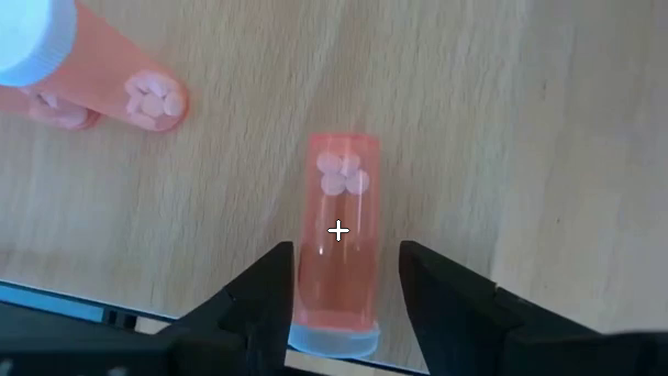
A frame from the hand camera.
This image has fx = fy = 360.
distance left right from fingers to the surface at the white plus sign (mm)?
3 millimetres to the left.

